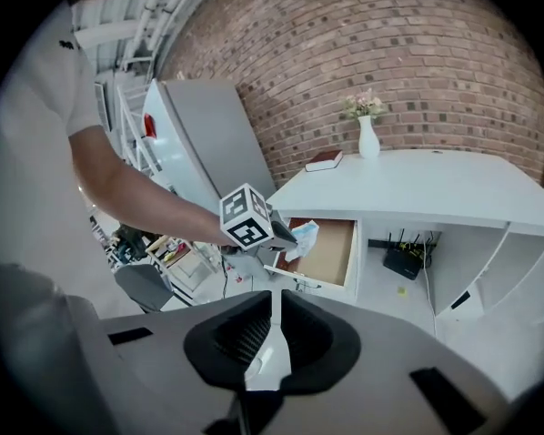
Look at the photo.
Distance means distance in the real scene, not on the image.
> Compute the norm of the vector from pixel (253,200) to pixel (275,158). Tell me briefly.
I get 1031 mm.
> Compute the norm of the vector from pixel (163,248) to pixel (228,244). Tell me briefly.
I get 2903 mm.
> Compute the norm of the vector from pixel (290,234) to pixel (252,226). Tell me briefly.
I get 178 mm.
